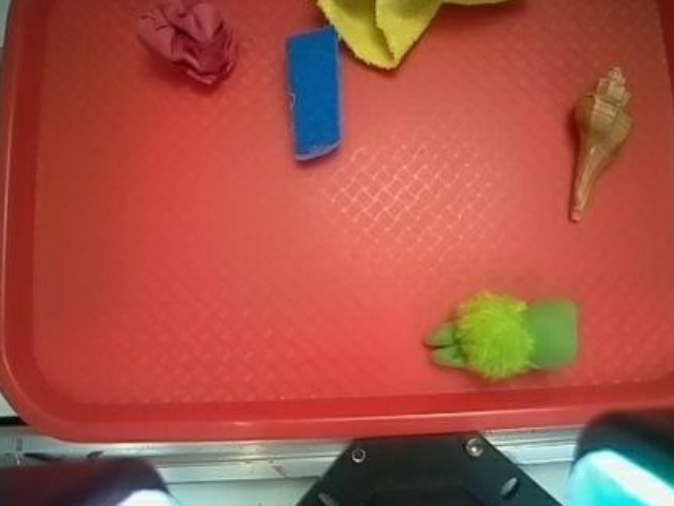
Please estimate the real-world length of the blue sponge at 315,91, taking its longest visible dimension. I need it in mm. I'd say 69mm.
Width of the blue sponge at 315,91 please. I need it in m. 0.03m or so.
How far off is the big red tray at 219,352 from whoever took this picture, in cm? 28cm from the camera.
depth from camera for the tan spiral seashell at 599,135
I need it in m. Around 0.27m.
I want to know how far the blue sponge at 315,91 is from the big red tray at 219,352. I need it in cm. It comes to 15cm.
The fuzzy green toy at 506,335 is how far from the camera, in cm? Approximately 25cm.
